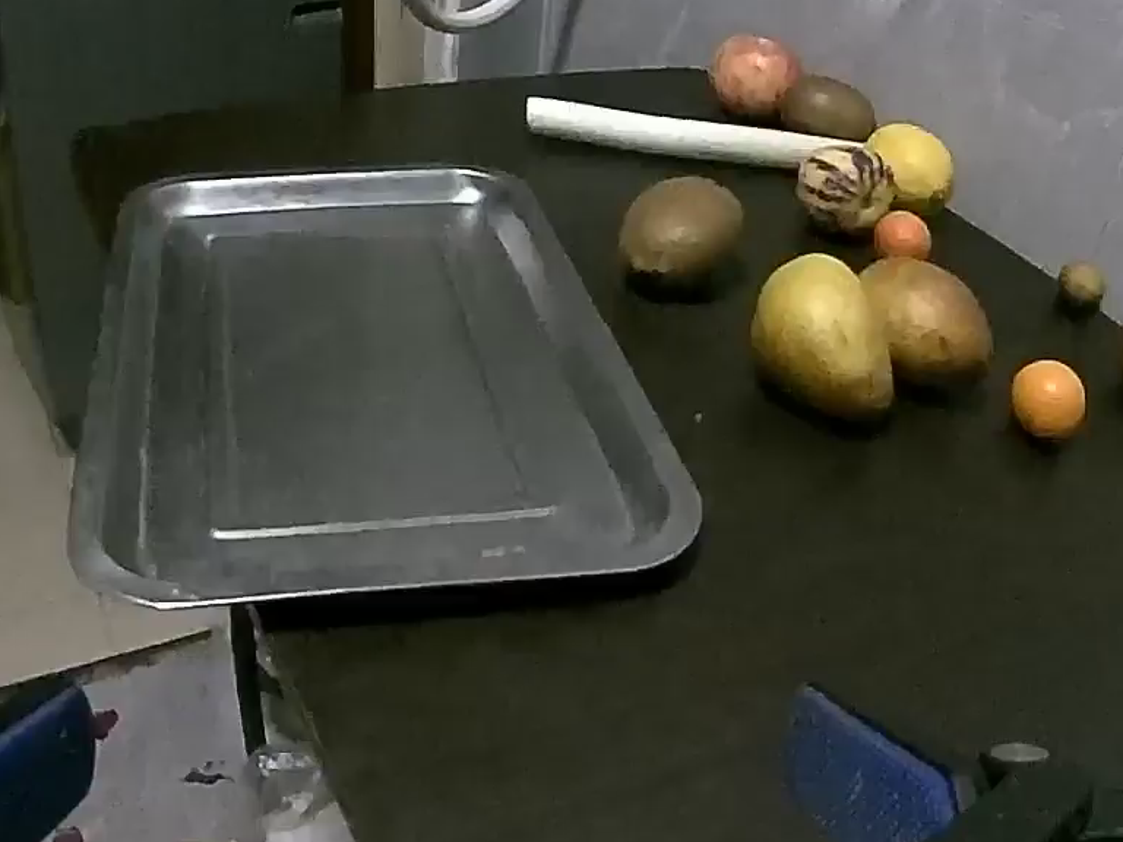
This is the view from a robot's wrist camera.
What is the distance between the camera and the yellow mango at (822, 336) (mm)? 400 millimetres
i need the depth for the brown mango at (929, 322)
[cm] 41.7 centimetres
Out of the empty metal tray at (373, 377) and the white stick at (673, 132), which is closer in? the empty metal tray
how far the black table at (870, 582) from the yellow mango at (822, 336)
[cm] 10.2 centimetres
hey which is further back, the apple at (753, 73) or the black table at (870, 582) the apple
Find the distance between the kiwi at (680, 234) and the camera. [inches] 18.7 inches
